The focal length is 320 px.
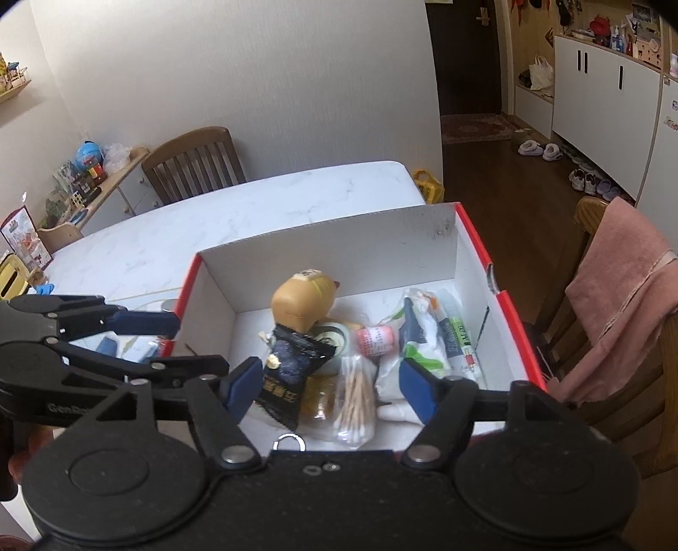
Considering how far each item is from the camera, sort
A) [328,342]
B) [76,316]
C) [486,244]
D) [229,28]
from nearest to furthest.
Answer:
1. [76,316]
2. [328,342]
3. [229,28]
4. [486,244]

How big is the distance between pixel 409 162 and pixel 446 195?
542mm

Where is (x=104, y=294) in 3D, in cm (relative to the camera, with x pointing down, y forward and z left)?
(1.1, 52.4, 46.9)

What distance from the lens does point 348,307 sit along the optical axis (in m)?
0.368

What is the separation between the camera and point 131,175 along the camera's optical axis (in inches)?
42.75

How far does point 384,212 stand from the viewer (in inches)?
11.72

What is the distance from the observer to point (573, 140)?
62.22 inches

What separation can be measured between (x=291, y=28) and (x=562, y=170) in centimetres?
201.4

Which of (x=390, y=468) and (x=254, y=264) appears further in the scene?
(x=254, y=264)

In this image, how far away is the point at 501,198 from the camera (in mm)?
1649

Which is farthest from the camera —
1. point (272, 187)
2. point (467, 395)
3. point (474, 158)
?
point (474, 158)

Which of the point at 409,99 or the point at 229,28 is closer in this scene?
the point at 229,28

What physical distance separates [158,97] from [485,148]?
2.247 meters

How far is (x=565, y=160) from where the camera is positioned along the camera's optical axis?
1.792 metres

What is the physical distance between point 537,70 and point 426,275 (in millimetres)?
2779

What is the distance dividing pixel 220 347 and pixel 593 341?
1.880ft

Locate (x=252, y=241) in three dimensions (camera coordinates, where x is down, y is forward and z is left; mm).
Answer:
(-50, 320, 84)

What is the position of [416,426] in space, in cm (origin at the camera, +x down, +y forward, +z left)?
(12.3, 25.9, -7.5)

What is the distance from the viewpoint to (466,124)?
2366 mm

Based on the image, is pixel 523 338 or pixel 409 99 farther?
pixel 409 99

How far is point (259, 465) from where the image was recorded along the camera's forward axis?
0.055 m

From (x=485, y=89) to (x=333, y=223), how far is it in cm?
304.8

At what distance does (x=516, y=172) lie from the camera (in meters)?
1.809
